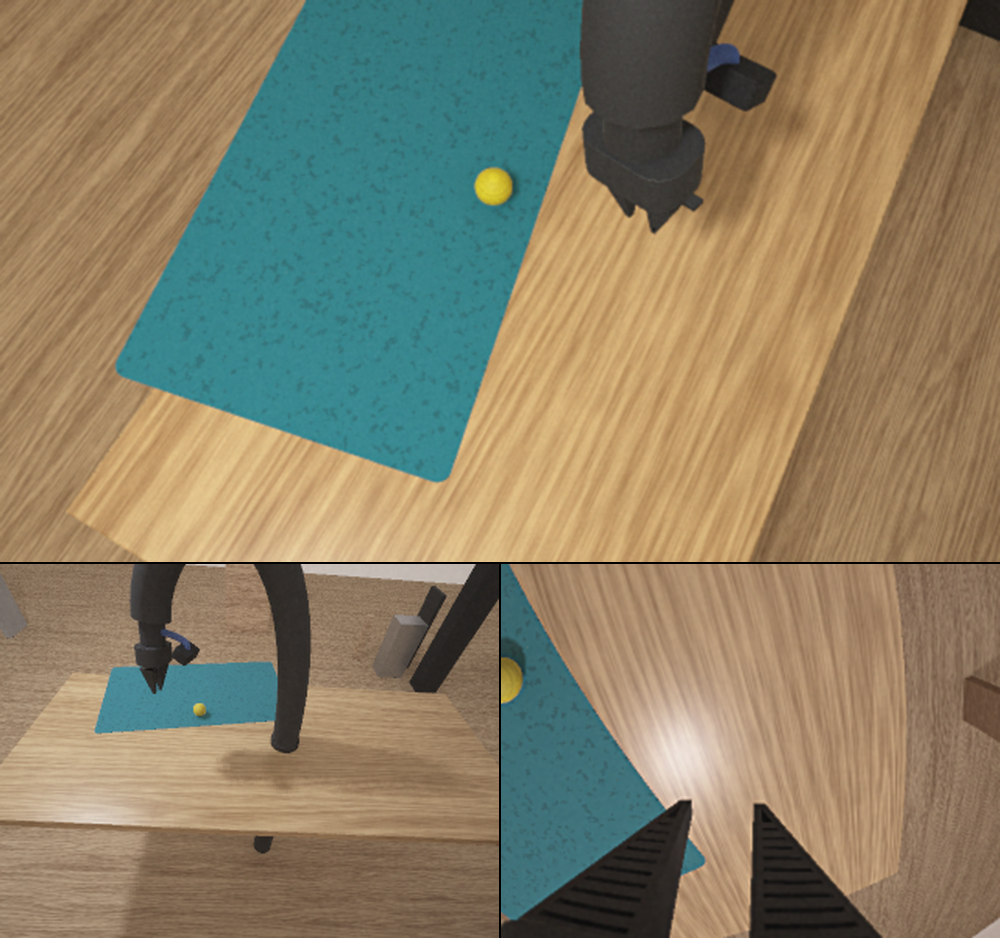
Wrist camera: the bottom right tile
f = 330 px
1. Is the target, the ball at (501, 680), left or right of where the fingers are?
Left.
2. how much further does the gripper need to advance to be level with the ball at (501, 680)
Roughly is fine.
~5 inches.
